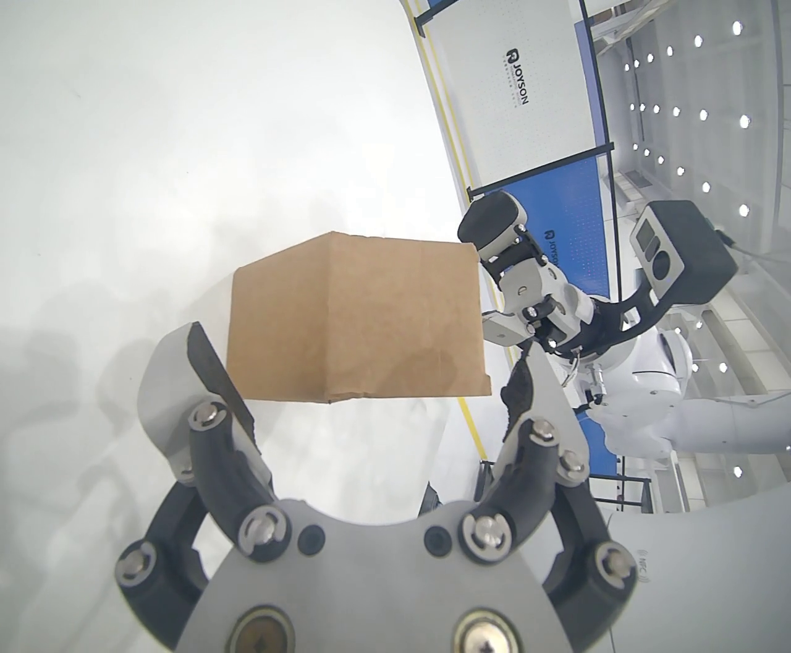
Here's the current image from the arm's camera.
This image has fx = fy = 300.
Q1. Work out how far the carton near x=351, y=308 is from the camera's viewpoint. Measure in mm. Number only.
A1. 137

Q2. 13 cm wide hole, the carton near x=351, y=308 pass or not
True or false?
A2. true

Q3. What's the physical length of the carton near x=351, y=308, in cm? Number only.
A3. 14.5

